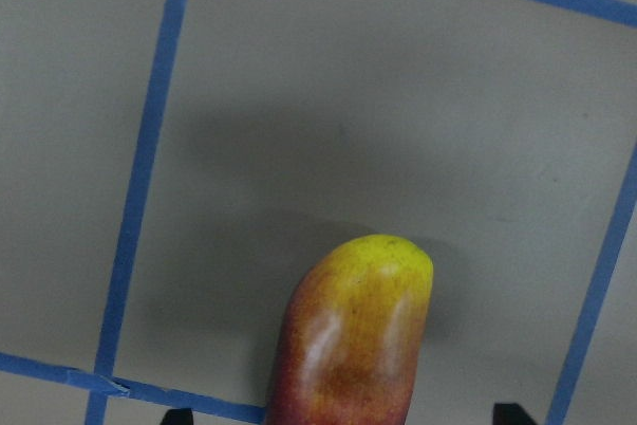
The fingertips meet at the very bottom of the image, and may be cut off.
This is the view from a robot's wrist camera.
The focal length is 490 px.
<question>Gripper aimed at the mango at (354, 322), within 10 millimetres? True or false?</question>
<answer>false</answer>
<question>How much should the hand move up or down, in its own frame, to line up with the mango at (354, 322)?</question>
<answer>up: 24 millimetres</answer>
